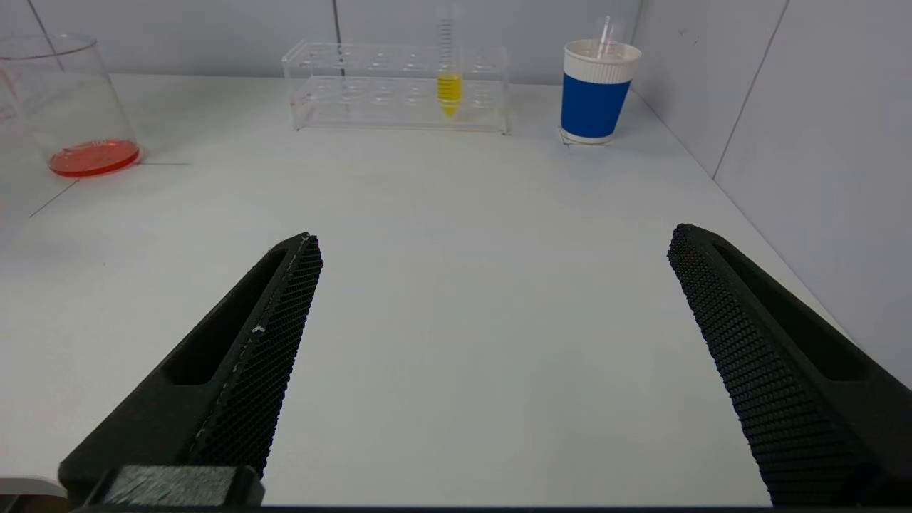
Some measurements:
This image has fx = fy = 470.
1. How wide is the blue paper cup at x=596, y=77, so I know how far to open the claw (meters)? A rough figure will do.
0.06m
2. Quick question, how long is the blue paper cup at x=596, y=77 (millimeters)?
88mm
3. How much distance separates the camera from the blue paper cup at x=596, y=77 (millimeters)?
452mm
